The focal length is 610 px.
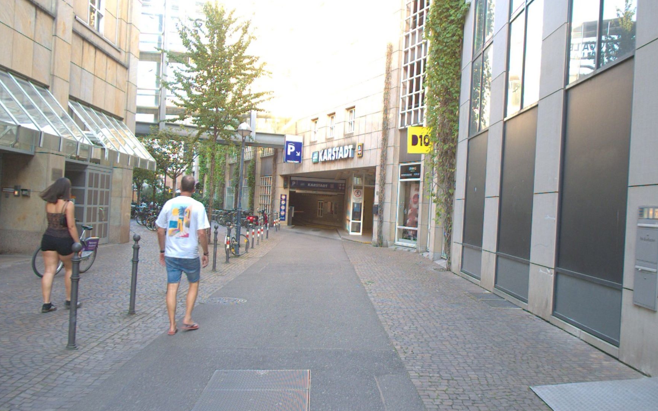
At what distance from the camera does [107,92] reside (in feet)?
59.3

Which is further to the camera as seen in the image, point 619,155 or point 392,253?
point 392,253

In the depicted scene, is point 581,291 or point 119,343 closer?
point 119,343

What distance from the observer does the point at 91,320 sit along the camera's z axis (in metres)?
7.89

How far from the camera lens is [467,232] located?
14.4 metres

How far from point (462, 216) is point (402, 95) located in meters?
11.0

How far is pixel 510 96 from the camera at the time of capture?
11380mm

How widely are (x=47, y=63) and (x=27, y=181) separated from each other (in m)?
2.71

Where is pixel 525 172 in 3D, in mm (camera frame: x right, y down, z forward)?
(3233, -511, 10046)

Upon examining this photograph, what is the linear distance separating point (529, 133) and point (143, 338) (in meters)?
6.72

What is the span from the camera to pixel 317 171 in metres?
32.8

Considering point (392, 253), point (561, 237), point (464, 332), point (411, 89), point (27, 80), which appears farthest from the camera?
point (411, 89)

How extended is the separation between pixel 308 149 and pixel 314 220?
1328 centimetres

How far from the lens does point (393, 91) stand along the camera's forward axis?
25145 mm

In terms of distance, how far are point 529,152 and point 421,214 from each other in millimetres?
12120

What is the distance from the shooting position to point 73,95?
15.8 m

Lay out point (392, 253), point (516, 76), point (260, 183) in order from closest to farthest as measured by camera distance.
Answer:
point (516, 76), point (392, 253), point (260, 183)

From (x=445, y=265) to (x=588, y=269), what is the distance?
9.62 m

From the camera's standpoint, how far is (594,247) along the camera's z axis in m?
7.31

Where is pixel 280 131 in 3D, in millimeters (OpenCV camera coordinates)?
(-2894, -4169, 36239)

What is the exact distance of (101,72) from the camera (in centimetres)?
1755

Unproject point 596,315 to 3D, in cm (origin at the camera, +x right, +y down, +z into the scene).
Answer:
(313, 123, 716)
